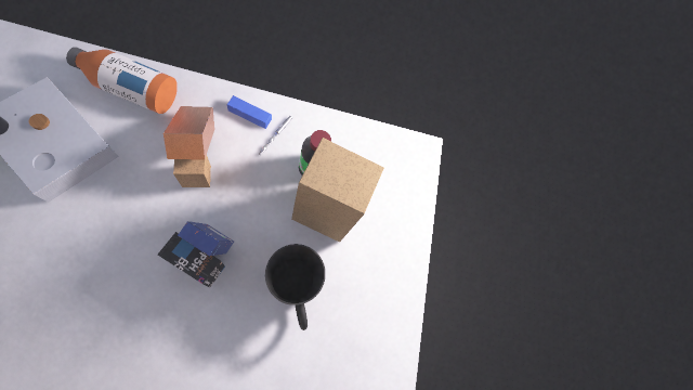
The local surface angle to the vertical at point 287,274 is 90°.
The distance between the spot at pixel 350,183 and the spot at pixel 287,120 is 9.7 inches.
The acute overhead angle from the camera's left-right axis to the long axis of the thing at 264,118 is 24°.
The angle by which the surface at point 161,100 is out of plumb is 0°.
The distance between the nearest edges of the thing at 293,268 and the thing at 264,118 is 8.6 inches.
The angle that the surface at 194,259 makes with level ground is 0°.
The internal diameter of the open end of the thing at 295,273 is 3.0 inches.
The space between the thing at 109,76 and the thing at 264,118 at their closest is 3.3 inches.
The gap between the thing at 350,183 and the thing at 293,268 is 1.7 inches.
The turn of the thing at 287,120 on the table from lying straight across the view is 57°.
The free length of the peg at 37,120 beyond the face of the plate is 0.3 inches.
